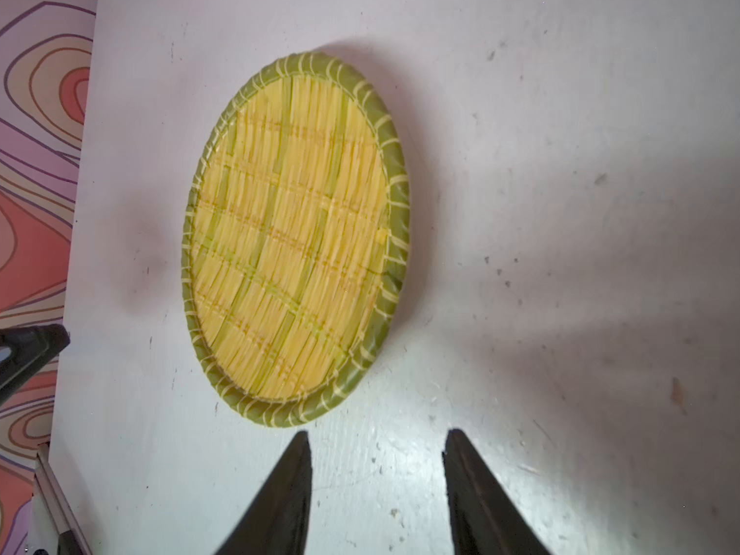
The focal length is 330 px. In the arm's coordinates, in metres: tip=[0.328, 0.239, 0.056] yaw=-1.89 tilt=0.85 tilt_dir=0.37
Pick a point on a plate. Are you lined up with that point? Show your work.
Plate: at (293, 238)
Where the gripper would land if lowered straight down: (455, 414)
Error right in the picture: about -0.091 m
Error up in the picture: about 0.077 m
Picture right, in the arm's axes = (cos(yaw), sin(yaw)) = (cos(-1.89), sin(-1.89)) = (-0.314, -0.949)
Picture up, in the arm's axes = (-sin(yaw), cos(yaw)) = (0.949, -0.314)
Move = error right * picture right + error up * picture up = -0.091 * (-0.314, -0.949) + 0.077 * (0.949, -0.314) = (0.102, 0.062) m
New position = tip + move = (0.328, 0.239) + (0.102, 0.062) = (0.430, 0.301) m
Length of the move = sqrt(0.102^2 + 0.062^2) = 0.119 m
Lined up (within 0.02 m)? 0.119 >= 0.02, so no
